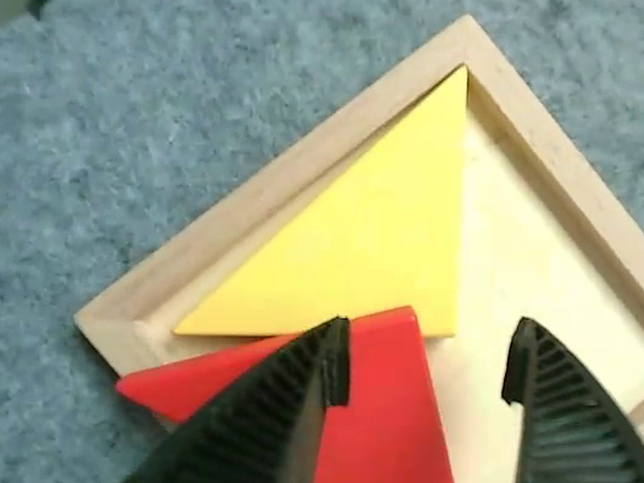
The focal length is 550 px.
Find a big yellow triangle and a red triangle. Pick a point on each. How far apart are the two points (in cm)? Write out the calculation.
Big yellow triangle: at (376, 242), depth ≈ 13.5 cm
Red triangle: at (386, 437), depth ≈ 13.2 cm
Difference in the image plane ≈ 4.7 cm
Depth difference = 13.5 - 13.2 = 0.3 cm
Total distance = sqrt(difference in the image plane^2 + depth difference^2) = sqrt(4.7^2 + 0.3^2) = 4.7 cm
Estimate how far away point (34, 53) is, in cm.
13.8
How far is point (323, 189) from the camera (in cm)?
13.6
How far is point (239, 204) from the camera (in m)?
0.133
